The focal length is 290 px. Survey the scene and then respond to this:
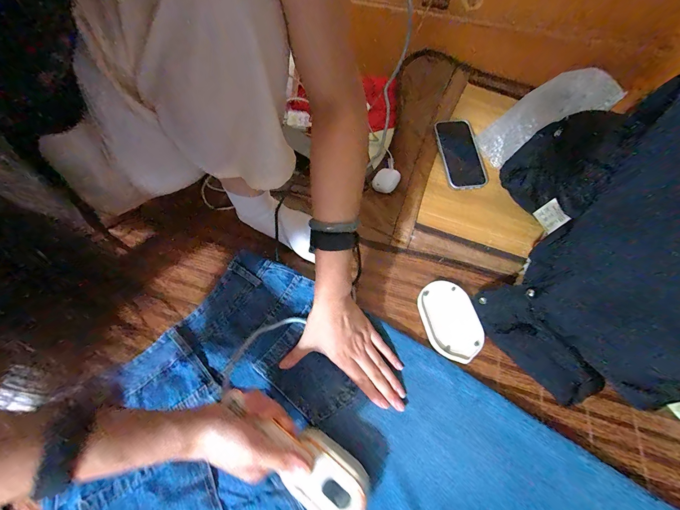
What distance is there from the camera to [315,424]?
0.400 m

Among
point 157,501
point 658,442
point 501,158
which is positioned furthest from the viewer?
point 501,158

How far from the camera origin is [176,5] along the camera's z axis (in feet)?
0.571

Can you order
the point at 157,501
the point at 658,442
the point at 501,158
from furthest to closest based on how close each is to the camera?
the point at 501,158, the point at 658,442, the point at 157,501

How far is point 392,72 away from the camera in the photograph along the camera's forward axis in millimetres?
629

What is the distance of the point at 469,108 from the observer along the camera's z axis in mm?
605

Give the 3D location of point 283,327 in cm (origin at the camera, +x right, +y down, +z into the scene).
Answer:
(-8.7, 11.3, 45.5)

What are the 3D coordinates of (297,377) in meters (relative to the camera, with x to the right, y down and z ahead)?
(-0.062, 0.179, 0.428)

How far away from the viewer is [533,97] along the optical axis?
0.581 meters

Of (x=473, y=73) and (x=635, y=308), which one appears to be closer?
(x=635, y=308)

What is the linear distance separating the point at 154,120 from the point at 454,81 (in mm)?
589

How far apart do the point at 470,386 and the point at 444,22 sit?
67.2 centimetres

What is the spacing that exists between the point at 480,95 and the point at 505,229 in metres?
0.281

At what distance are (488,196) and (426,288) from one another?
211 mm

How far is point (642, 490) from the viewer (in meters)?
0.355

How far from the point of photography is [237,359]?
0.434m

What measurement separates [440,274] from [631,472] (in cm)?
34.4

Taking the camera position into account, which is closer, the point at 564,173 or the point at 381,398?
the point at 381,398

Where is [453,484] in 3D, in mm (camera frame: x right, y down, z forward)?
(143, 289, 370)

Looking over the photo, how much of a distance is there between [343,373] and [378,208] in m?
0.306

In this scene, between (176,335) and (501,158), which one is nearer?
(176,335)

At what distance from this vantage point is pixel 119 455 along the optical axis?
0.250m

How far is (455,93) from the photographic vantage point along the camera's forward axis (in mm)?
622
